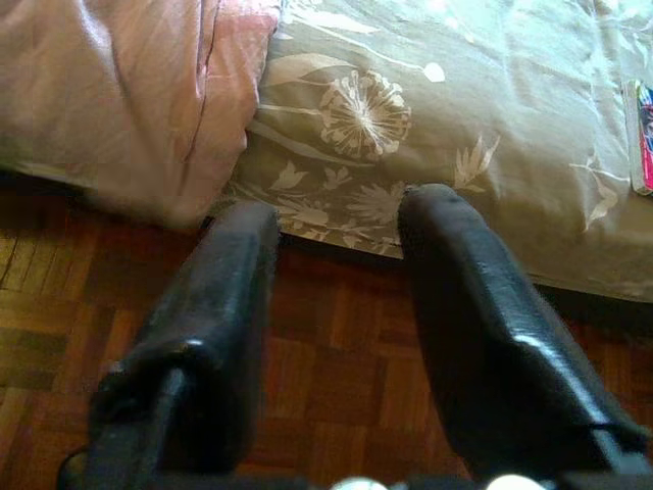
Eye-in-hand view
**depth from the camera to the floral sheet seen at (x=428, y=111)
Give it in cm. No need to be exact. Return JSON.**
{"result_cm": 41}

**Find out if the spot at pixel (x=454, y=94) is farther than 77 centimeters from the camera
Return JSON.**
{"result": false}

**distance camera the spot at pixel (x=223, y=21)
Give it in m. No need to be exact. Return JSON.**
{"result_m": 0.34}

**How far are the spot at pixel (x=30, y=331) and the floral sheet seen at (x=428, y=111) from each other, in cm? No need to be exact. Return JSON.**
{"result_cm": 64}

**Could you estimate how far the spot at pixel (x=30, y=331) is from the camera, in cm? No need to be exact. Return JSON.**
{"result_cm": 61}

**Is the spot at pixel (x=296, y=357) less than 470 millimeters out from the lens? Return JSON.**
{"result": false}

